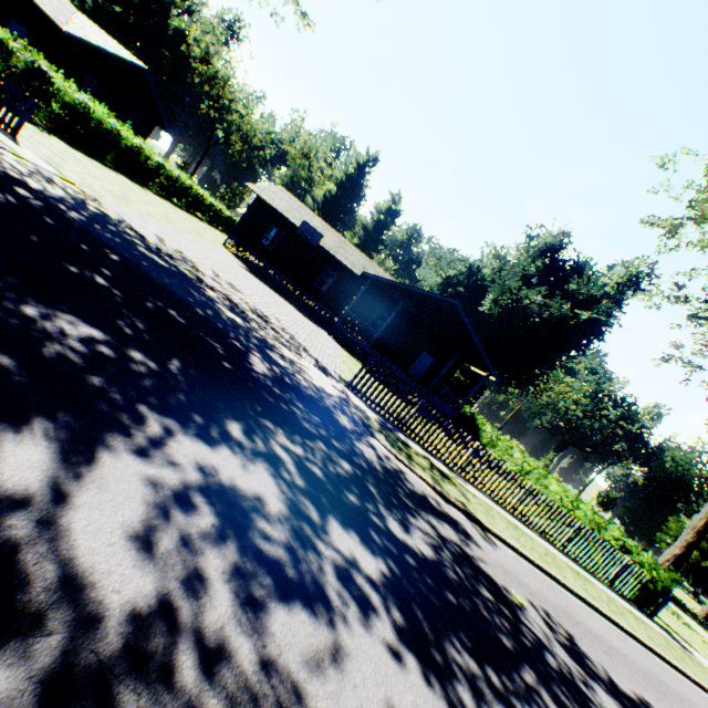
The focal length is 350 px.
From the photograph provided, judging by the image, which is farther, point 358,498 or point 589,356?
point 589,356

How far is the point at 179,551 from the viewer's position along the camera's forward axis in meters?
2.62

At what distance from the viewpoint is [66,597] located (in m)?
1.93

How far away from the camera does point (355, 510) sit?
4992mm

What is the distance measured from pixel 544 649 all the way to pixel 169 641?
5.77 meters

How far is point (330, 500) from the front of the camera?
475 cm

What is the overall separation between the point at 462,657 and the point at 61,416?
182 inches

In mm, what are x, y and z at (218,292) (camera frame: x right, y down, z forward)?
(-4322, -1958, 11289)

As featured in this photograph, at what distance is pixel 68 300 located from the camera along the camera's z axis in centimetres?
460

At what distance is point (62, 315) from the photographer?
421 cm

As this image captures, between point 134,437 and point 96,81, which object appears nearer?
point 134,437

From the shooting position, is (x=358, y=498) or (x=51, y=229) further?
(x=51, y=229)

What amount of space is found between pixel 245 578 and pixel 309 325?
58.0 ft

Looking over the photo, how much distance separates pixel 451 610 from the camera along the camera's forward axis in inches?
176

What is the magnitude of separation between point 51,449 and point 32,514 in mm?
601

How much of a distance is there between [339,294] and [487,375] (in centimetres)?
1222

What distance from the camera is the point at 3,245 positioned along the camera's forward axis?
4.70m

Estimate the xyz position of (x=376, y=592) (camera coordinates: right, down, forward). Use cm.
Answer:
(24, 253, 376)

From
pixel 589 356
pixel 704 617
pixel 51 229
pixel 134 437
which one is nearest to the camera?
pixel 134 437

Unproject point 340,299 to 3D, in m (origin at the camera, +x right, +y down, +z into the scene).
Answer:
(-1.06, -4.21, 27.23)

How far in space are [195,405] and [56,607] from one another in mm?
2753

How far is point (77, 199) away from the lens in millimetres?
9070

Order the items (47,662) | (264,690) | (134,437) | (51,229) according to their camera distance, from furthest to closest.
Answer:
(51,229) > (134,437) > (264,690) > (47,662)
